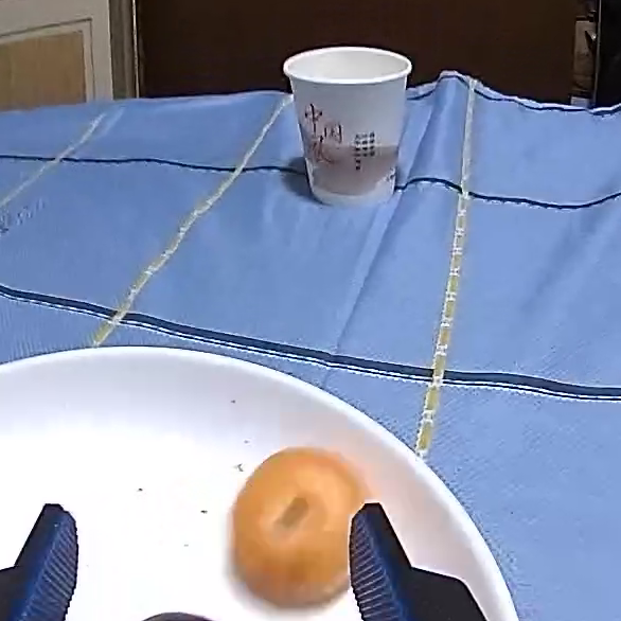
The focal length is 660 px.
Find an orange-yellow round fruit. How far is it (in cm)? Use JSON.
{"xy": [297, 504], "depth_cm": 18.0}
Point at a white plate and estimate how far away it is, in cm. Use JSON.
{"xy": [144, 443], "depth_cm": 23.7}
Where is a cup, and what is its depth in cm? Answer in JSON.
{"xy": [350, 93], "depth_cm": 32.5}
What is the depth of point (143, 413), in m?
0.239
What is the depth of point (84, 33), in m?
1.173
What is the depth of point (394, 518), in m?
0.186
